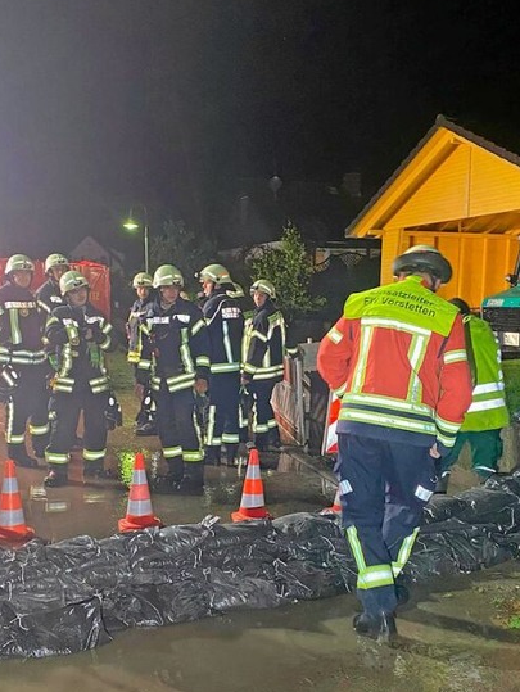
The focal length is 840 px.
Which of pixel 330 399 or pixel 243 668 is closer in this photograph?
pixel 243 668

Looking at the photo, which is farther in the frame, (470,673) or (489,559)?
(489,559)

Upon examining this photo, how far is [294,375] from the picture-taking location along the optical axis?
33.1ft

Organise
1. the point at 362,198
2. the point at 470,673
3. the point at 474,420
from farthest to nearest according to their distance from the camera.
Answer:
1. the point at 362,198
2. the point at 474,420
3. the point at 470,673

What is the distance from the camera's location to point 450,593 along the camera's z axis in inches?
190

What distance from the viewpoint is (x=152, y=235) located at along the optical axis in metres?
34.7

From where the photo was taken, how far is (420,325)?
14.3 feet

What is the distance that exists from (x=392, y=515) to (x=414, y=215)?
14288mm

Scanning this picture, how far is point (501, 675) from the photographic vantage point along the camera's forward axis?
3.81 m

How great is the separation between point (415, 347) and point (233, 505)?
3.38 meters

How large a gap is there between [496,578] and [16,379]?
5416 millimetres

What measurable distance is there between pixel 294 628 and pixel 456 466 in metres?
3.43

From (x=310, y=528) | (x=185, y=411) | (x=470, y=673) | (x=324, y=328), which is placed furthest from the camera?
(x=324, y=328)

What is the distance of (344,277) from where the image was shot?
27.8 m

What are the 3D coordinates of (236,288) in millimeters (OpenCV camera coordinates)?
(-249, -614, 9053)

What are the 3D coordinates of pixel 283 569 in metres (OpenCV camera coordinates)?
(0.13, 1.30, 4.79)

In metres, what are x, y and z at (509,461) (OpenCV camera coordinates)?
(2.07, 0.96, 6.91)

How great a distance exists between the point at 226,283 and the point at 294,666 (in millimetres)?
5739

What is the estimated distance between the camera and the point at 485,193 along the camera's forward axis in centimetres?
1532

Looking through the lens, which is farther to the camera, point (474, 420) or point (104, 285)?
point (104, 285)

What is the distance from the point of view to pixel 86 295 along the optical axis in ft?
27.5

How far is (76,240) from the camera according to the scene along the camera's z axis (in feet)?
153

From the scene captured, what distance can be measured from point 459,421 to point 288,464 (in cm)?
459
